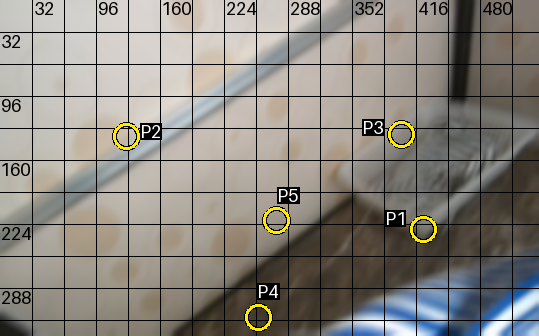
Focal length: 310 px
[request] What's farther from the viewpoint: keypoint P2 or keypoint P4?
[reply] keypoint P4
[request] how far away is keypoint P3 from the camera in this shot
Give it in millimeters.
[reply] 870 millimetres
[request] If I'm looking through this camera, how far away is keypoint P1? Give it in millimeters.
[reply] 671 millimetres
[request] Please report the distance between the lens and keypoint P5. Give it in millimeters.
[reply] 792 millimetres
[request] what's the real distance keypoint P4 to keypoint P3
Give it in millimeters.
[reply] 581 millimetres
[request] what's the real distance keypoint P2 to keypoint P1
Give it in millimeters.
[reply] 616 millimetres
